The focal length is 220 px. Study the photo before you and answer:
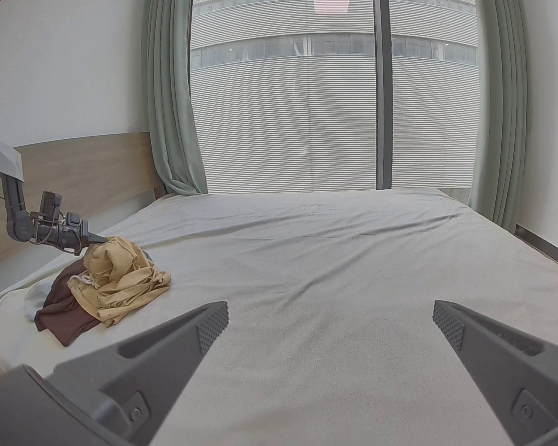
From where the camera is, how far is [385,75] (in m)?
1.098

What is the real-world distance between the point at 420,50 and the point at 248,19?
1250 mm

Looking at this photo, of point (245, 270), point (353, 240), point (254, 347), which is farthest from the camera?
point (353, 240)

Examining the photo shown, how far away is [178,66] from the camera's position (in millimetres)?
1254

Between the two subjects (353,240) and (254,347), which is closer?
(254,347)

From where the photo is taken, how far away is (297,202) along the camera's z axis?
127.6 centimetres

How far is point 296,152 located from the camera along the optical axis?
59.71 inches

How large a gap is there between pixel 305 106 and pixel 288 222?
890 millimetres

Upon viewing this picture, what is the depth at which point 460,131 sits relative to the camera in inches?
44.16

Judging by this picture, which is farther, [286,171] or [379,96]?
[286,171]

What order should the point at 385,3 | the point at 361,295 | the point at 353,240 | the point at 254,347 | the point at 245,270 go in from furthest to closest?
the point at 385,3, the point at 353,240, the point at 245,270, the point at 361,295, the point at 254,347

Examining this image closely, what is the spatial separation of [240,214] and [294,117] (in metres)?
0.791

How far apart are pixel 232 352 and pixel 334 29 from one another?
1.796 meters

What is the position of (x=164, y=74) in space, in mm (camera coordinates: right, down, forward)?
(-831, -956, 1267)

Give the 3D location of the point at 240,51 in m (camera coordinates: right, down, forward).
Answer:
(-0.334, -1.191, 1.320)

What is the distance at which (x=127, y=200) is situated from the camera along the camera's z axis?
1.335 metres

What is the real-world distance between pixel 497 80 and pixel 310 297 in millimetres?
1756

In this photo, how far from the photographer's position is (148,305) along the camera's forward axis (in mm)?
570

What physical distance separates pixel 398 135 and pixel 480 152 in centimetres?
61.5

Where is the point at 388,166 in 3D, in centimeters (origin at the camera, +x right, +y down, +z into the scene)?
(71.9, -37.0, 131.8)

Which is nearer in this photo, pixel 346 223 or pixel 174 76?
pixel 346 223

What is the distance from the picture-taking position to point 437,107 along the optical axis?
1113mm

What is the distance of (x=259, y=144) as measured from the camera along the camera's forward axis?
1538mm
